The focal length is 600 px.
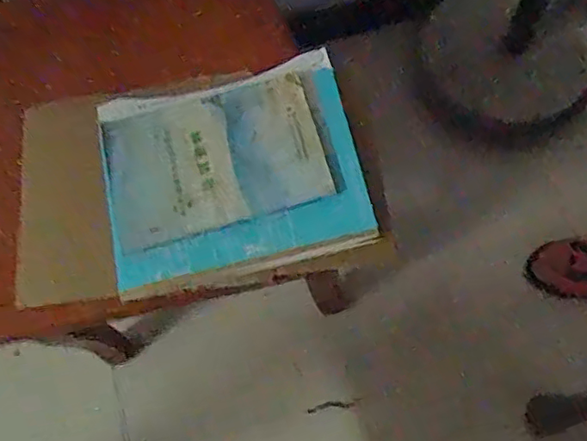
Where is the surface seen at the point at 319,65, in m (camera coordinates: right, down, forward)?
(0.027, -0.157, 0.604)

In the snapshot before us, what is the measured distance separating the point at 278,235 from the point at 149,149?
15.0 cm

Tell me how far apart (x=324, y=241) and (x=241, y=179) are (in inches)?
3.75

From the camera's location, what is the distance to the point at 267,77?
1.930 feet

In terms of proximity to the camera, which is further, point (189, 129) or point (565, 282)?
point (565, 282)

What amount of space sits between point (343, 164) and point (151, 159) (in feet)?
0.596

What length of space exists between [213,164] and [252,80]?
9.5 cm

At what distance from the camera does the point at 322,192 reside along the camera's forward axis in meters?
0.553

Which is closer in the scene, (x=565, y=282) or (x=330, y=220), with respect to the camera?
(x=330, y=220)

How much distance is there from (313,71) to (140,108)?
0.573 ft

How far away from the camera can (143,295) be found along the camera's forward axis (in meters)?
0.543

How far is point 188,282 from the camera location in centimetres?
54.2

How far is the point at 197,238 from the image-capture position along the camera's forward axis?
543 millimetres

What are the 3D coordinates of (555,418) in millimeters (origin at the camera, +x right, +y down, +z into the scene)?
(374, 282, 850)

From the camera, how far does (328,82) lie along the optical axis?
601mm

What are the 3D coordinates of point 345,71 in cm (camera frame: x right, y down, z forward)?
(6.4, -18.4, 73.8)

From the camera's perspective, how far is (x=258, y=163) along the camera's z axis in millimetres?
556

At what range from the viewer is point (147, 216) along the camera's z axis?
1.794 feet

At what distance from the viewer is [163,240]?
21.40 inches

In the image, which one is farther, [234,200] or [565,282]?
[565,282]

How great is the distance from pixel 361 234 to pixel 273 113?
0.145m
